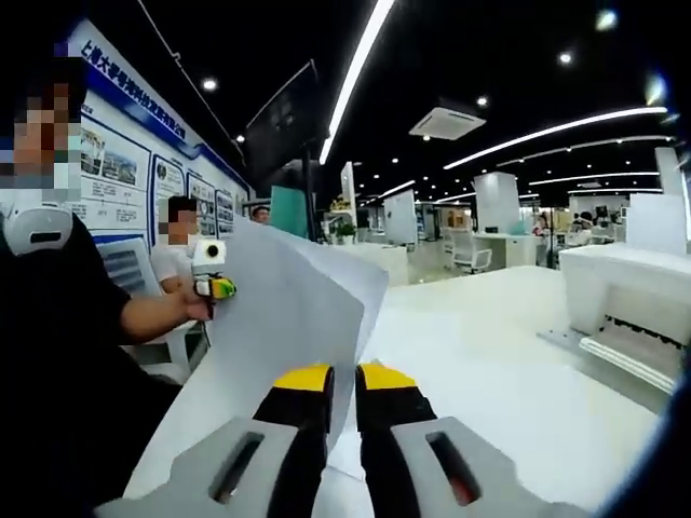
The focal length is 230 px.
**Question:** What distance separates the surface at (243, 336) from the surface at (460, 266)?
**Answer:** Approx. 3.48 metres

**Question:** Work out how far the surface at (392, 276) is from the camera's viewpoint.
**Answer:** Approx. 2.13 metres

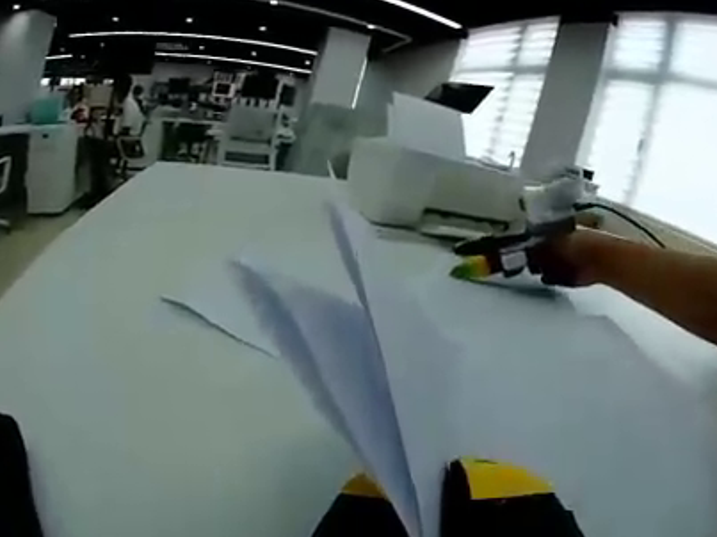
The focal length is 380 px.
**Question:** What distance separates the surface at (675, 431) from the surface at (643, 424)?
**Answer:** Approx. 0.04 metres

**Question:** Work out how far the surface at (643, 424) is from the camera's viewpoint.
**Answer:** Approx. 0.21 metres

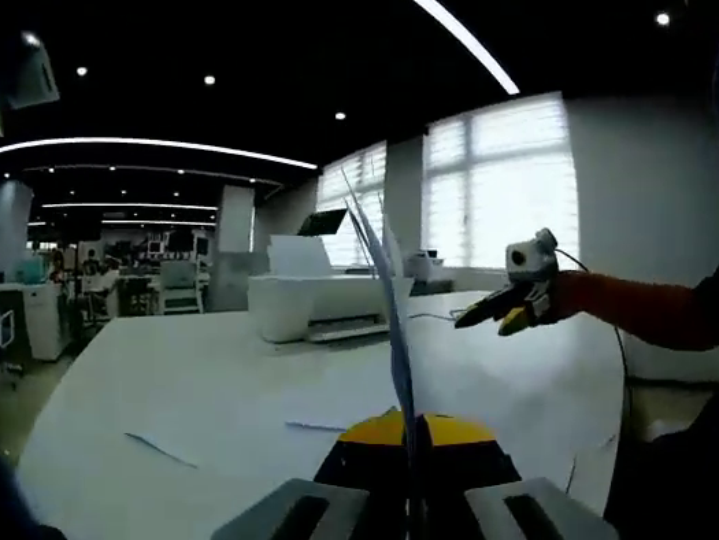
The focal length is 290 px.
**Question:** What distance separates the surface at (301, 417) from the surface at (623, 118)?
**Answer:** Approx. 3.00 metres

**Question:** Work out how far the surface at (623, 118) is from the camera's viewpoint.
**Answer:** Approx. 1.44 metres

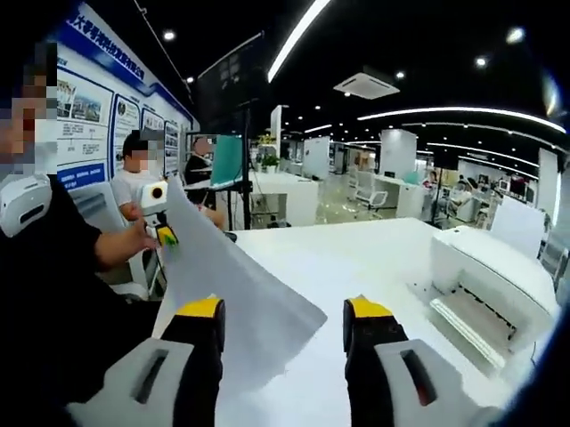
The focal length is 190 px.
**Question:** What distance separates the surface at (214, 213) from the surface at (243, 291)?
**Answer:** Approx. 1.62 metres

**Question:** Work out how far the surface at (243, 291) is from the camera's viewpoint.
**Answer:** Approx. 0.15 metres

